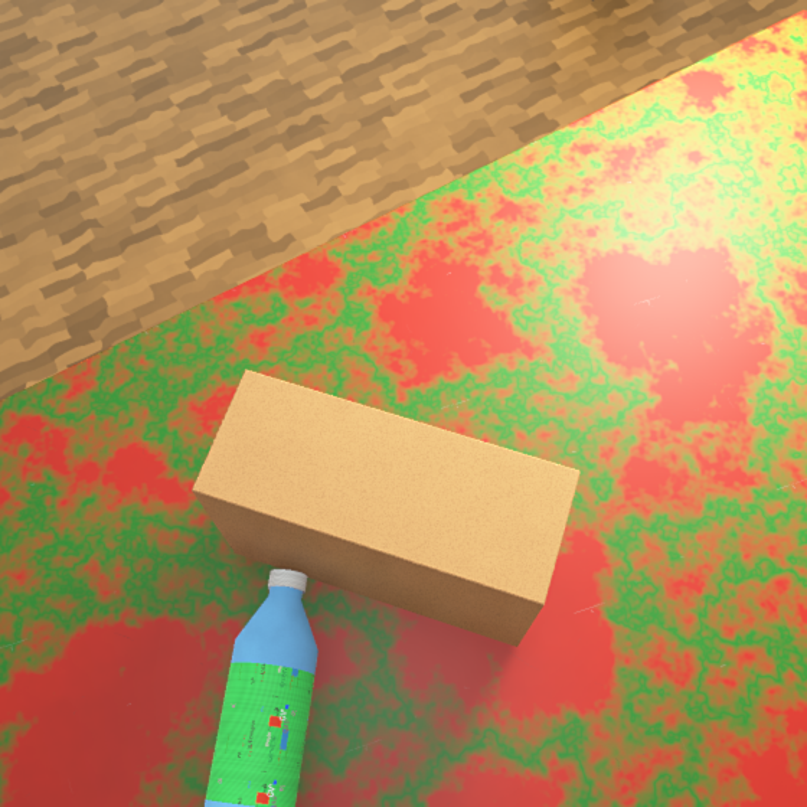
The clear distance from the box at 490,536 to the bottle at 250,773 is 0.5 cm.
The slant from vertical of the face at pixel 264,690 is 87 deg.
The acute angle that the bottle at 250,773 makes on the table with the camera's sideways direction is 83 deg.
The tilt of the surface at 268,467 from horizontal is 0 deg.
